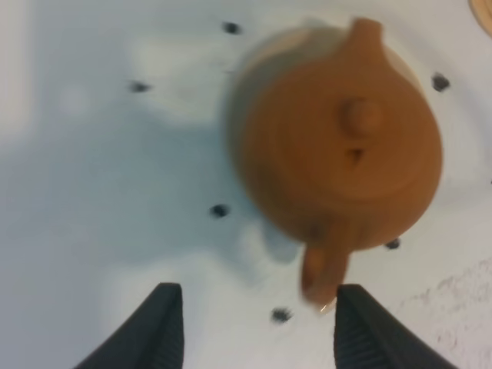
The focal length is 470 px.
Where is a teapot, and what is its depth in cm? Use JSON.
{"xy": [342, 150], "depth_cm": 17.2}
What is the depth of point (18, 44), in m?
0.240
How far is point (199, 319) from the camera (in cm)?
23.5
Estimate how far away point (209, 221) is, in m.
0.240
